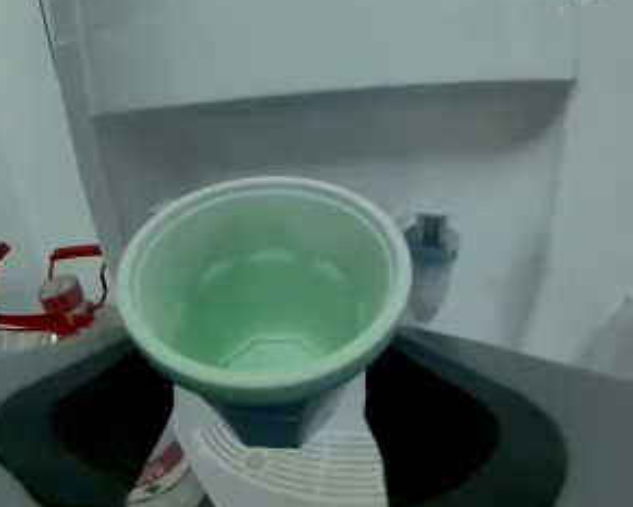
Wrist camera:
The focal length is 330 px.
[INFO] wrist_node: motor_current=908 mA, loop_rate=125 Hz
1. Does the camera see pixel (327, 90) from a shorter distance than pixel (338, 249)? Return a boolean.
False
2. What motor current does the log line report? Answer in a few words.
908 mA
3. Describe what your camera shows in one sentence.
A pale green cup is held between dark gripper fingers in front of a white recessed panel with a slotted tray below, and a red handle is visible at the left.
4. Distance, pixel (116, 207) to the cup near (262, 297)?
The actual distance between pixel (116, 207) and the cup near (262, 297) is close to 5.3 inches.
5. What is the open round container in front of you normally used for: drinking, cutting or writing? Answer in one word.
Drinking
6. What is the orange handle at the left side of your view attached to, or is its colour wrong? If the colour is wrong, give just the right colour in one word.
Red
